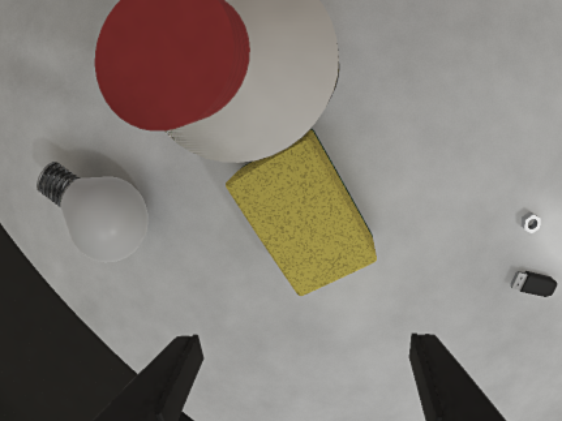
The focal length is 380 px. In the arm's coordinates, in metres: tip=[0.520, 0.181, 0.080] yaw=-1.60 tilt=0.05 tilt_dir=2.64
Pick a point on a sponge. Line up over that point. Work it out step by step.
Sponge: pixel (304, 215)
Spot straight below the gripper: (321, 210)
Offset right in the picture ≈ -0.010 m
Offset up in the picture ≈ -0.002 m
Picture right, in the arm's axes = (cos(yaw), sin(yaw)) = (cos(-1.60), sin(-1.60)) = (-0.029, -1.000)
Picture up, in the arm's axes = (-sin(yaw), cos(yaw)) = (1.000, -0.029)
Move = offset right * picture right + offset up * picture up = -0.010 * (-0.029, -1.000) + (-0.002) * (1.000, -0.029) = (-0.002, 0.010) m
Goal = tip + move = (0.520, 0.181) + (-0.002, 0.010) = (0.518, 0.191) m
Length of the move = sqrt((-0.002)^2 + 0.010^2) = 0.010 m
Lined up before the move (within 0.02 m)? 0.010 < 0.02, so yes
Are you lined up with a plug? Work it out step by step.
Plug: pixel (533, 283)
Spot straight below the gripper: (321, 210)
Offset right in the picture ≈ 0.160 m
Offset up in the picture ≈ -0.070 m
Picture right, in the arm's axes = (cos(yaw), sin(yaw)) = (cos(-1.60), sin(-1.60)) = (-0.029, -1.000)
Picture up, in the arm's axes = (-sin(yaw), cos(yaw)) = (1.000, -0.029)
Move = offset right * picture right + offset up * picture up = 0.160 * (-0.029, -1.000) + (-0.070) * (1.000, -0.029) = (-0.075, -0.158) m
Goal = tip + move = (0.520, 0.181) + (-0.075, -0.158) = (0.445, 0.023) m
Length of the move = sqrt((-0.075)^2 + (-0.158)^2) = 0.175 m
Lined up (within 0.02 m)? 0.175 >= 0.02, so no
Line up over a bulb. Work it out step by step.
Bulb: pixel (97, 211)
Spot straight below the gripper: (321, 210)
Offset right in the picture ≈ -0.136 m
Offset up in the picture ≈ 0.009 m
Picture right, in the arm's axes = (cos(yaw), sin(yaw)) = (cos(-1.60), sin(-1.60)) = (-0.029, -1.000)
Picture up, in the arm's axes = (-sin(yaw), cos(yaw)) = (1.000, -0.029)
Move = offset right * picture right + offset up * picture up = -0.136 * (-0.029, -1.000) + 0.009 * (1.000, -0.029) = (0.013, 0.136) m
Goal = tip + move = (0.520, 0.181) + (0.013, 0.136) = (0.533, 0.317) m
Length of the move = sqrt(0.013^2 + 0.136^2) = 0.137 m
Lined up before the move (within 0.02 m)? 0.137 >= 0.02, so no
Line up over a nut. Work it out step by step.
Nut: pixel (535, 223)
Spot straight below the gripper: (321, 210)
Offset right in the picture ≈ 0.154 m
Offset up in the picture ≈ -0.023 m
Picture right, in the arm's axes = (cos(yaw), sin(yaw)) = (cos(-1.60), sin(-1.60)) = (-0.029, -1.000)
Picture up, in the arm's axes = (-sin(yaw), cos(yaw)) = (1.000, -0.029)
Move = offset right * picture right + offset up * picture up = 0.154 * (-0.029, -1.000) + (-0.023) * (1.000, -0.029) = (-0.027, -0.153) m
Goal = tip + move = (0.520, 0.181) + (-0.027, -0.153) = (0.493, 0.028) m
Length of the move = sqrt((-0.027)^2 + (-0.153)^2) = 0.155 m
Lined up before the move (within 0.02 m)? 0.155 >= 0.02, so no
